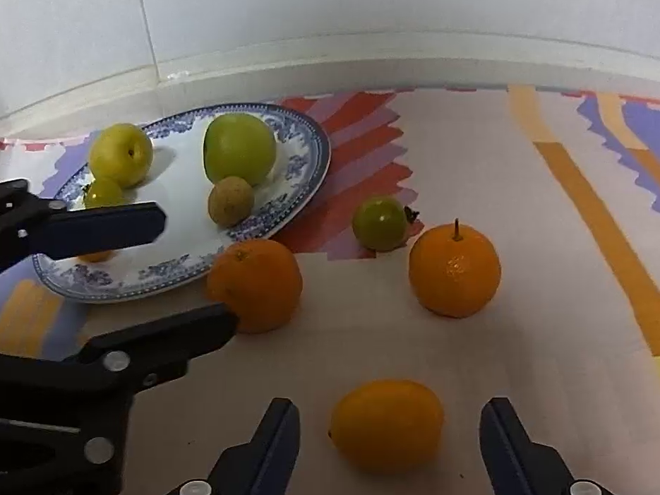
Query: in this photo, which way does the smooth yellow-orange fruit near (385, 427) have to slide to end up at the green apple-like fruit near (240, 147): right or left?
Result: left
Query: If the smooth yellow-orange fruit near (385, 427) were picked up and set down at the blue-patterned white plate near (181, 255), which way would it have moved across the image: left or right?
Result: left
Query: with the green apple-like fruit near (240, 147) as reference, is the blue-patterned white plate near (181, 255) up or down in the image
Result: down
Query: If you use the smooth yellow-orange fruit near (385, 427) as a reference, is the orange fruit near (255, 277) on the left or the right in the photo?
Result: left
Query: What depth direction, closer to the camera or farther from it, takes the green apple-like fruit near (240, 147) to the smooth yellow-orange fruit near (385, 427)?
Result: closer
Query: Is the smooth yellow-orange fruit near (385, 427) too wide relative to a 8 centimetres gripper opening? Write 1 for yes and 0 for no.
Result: 0
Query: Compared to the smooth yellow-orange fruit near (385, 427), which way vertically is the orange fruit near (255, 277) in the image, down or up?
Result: up
